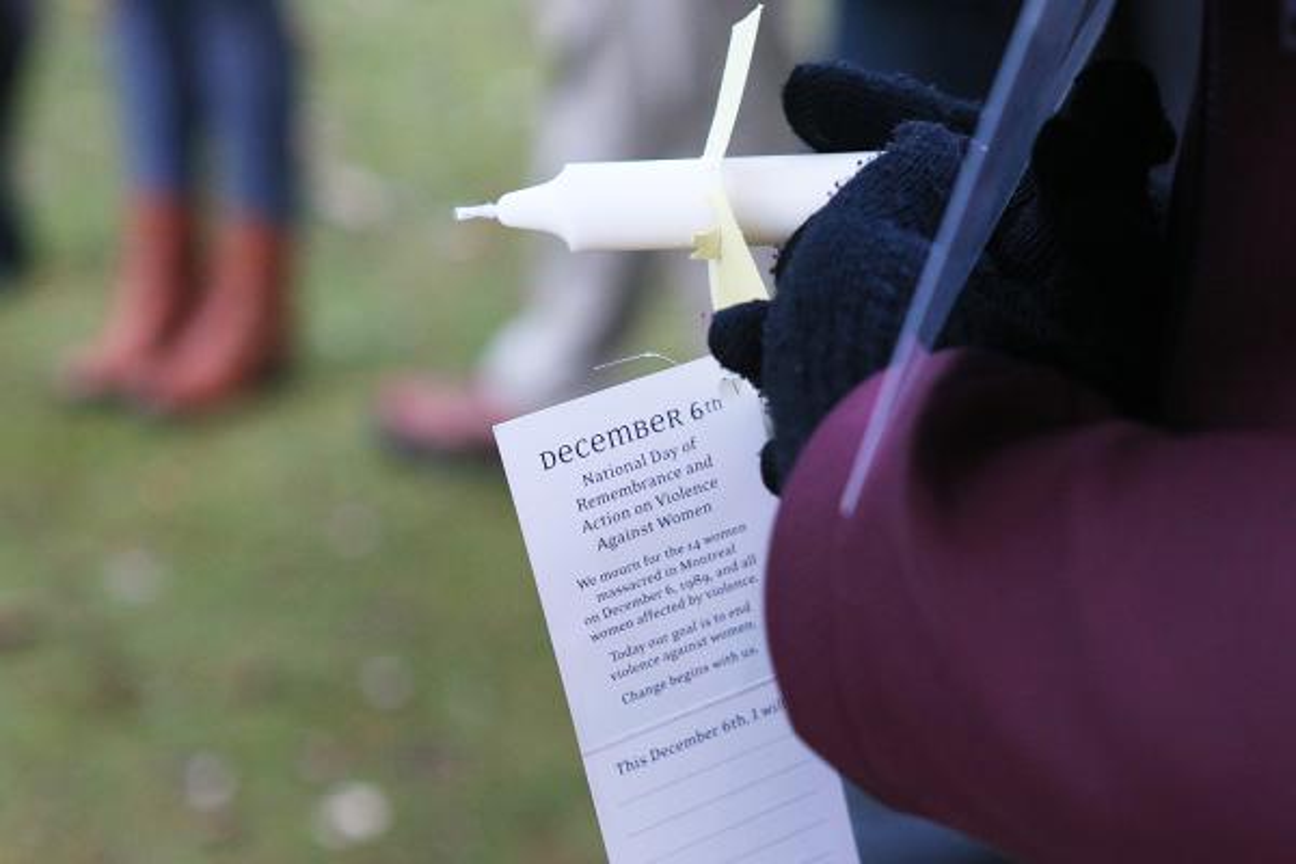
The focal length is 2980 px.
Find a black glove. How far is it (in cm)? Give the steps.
Position in the image: (1020, 279)
Edges: (713, 322), (1171, 150)
Span in the image = √((1171 − 713)² + (322 − 150)²) = 489 px
Actual span ≈ 15.7 cm
Depth = focal length × actual span / span in the image = 2980 × 15.7 / 489 = 95.7 cm
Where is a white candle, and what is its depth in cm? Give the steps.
Position in the image: (672, 201)
Edges: (461, 219), (875, 154)
Span in the image = √((875 − 461)² + (219 − 154)²) = 419 px
Actual span ≈ 13.7 cm
Depth = focal length × actual span / span in the image = 2980 × 13.7 / 419 = 97.4 cm
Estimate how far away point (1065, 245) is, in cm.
96.3
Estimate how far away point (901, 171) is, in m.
0.938
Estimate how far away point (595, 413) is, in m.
0.981
